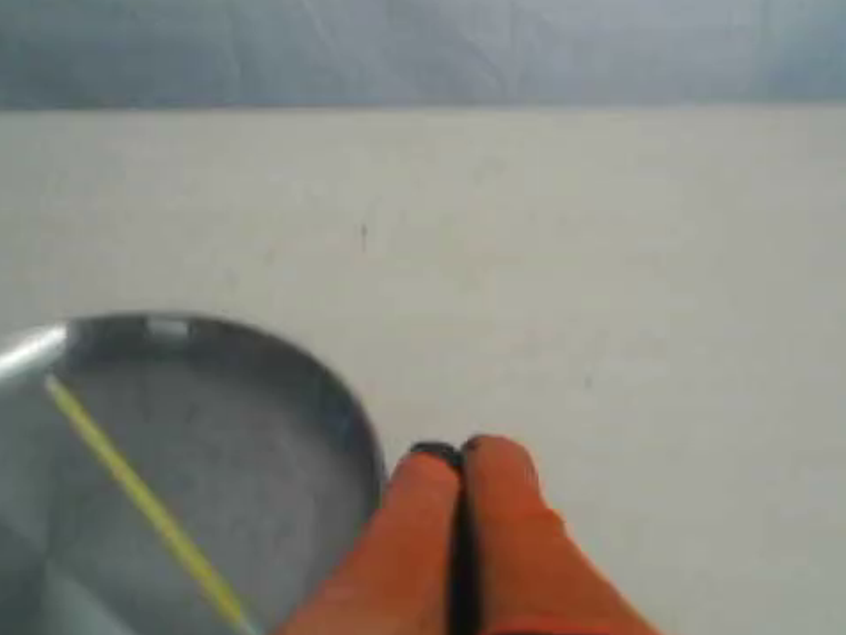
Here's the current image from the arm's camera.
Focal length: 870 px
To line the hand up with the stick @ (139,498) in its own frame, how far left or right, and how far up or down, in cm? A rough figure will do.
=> Move 13 cm left and 14 cm down.
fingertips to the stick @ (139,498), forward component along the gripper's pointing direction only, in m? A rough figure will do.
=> It's 0.20 m.
